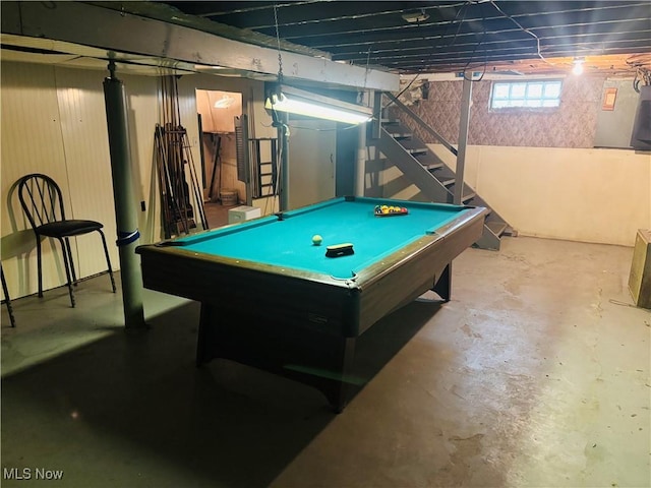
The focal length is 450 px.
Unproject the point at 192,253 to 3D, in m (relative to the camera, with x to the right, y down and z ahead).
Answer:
(-0.70, 0.05, 2.33)

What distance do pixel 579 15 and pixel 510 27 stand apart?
0.47 meters

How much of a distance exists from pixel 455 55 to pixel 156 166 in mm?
3362

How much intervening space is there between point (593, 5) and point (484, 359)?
221 centimetres

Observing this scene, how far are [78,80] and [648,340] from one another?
5.16 meters

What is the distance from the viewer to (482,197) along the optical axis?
6.57 meters

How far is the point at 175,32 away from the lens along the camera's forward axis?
2.75 meters

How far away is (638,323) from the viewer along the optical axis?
138 inches

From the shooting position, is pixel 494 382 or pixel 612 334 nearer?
pixel 494 382

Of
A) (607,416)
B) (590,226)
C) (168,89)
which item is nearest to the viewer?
(607,416)

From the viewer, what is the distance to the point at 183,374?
272cm

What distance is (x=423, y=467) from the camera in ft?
6.57

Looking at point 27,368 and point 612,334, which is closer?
point 27,368

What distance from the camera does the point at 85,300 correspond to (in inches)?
151

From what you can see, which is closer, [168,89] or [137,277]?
[137,277]

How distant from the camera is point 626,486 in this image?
6.30 ft

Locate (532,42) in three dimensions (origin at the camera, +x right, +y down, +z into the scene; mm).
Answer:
(1697, -1655, 3648)

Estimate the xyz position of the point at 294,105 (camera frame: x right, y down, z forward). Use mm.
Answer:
(-190, -851, 2729)

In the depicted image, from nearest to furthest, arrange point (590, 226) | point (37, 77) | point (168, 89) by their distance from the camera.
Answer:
point (37, 77), point (168, 89), point (590, 226)

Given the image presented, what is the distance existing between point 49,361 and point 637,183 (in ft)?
21.5

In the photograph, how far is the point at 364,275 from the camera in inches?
80.4

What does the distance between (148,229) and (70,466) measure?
10.9 feet

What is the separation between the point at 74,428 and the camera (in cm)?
222
